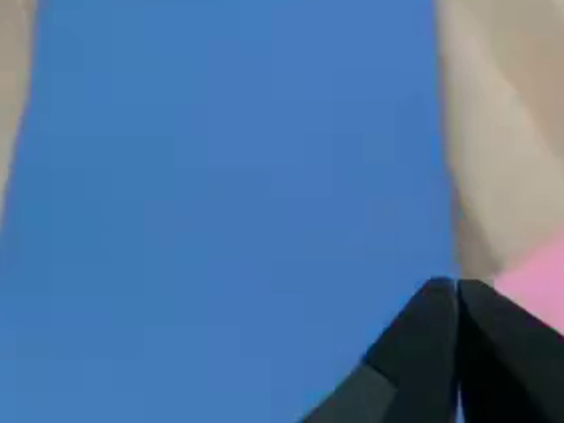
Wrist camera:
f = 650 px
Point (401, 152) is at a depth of 30 centimetres.
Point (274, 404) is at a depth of 28 centimetres.
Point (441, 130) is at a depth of 30 centimetres.
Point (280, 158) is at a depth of 32 centimetres.
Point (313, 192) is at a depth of 31 centimetres.
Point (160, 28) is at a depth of 37 centimetres.
